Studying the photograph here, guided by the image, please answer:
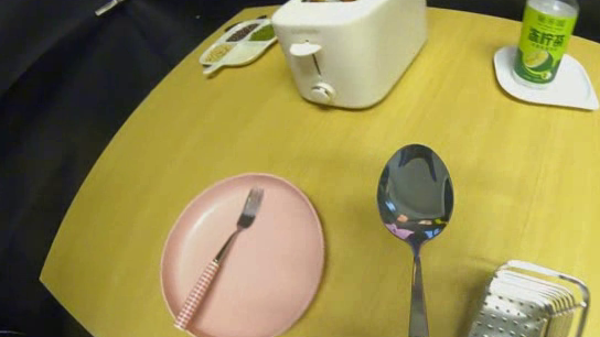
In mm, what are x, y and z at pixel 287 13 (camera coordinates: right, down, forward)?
(-33, -220, 412)

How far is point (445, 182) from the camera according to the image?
0.659ft

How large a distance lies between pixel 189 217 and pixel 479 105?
41.7 centimetres

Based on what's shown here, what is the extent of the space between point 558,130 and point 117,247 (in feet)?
2.19

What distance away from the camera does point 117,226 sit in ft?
1.79

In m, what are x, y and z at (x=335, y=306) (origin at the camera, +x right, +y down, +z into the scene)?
(0.031, 0.159, 0.340)

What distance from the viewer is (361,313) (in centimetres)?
32.6

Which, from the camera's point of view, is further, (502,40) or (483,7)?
(483,7)

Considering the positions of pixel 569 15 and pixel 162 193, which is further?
pixel 162 193

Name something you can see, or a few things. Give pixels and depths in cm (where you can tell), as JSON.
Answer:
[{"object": "spoon", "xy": [415, 197], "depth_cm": 20.3}, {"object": "wire cutlery holder", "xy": [525, 327]}, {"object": "fork", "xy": [218, 259], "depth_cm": 41.1}, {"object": "plate", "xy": [260, 283], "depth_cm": 38.3}, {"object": "desk", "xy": [591, 206], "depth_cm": 30.3}]

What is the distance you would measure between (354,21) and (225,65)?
0.41 m

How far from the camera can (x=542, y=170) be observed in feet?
1.16

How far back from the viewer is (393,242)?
0.36m

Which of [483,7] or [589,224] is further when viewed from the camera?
[483,7]

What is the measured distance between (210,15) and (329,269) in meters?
0.99

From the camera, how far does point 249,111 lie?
58.4 centimetres

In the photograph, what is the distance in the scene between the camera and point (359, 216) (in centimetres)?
39.5

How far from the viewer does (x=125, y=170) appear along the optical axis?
2.059ft
